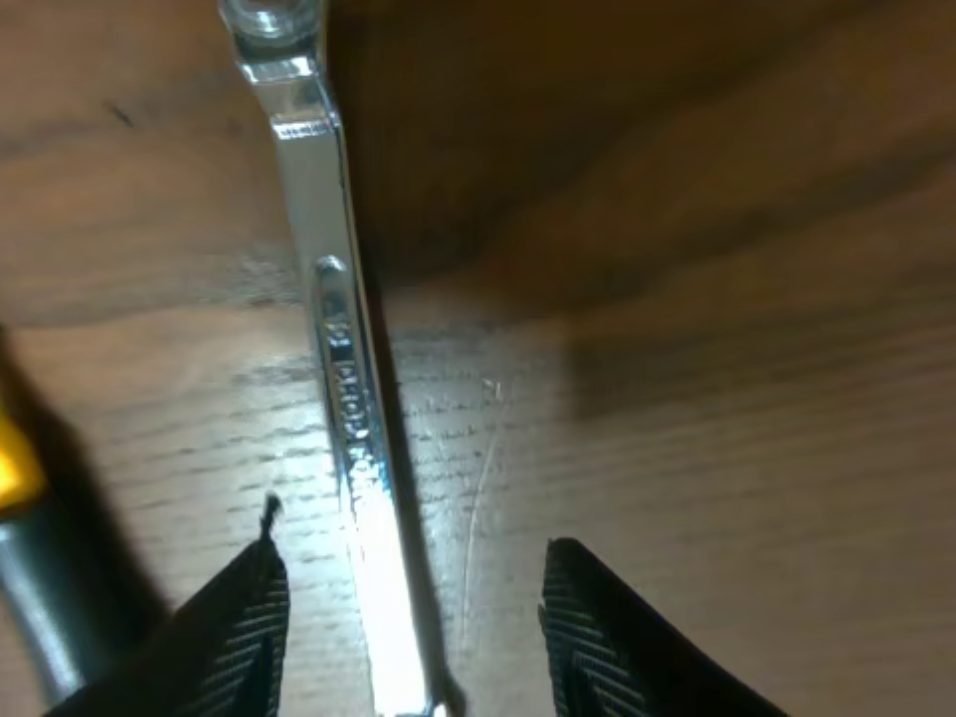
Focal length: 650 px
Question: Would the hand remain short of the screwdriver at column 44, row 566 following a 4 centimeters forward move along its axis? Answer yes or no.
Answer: No

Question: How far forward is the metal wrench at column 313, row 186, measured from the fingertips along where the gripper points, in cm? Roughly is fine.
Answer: 3 centimeters

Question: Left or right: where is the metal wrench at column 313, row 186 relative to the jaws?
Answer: Left

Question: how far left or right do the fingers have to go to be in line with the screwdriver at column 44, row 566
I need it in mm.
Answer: 67 millimeters to the left

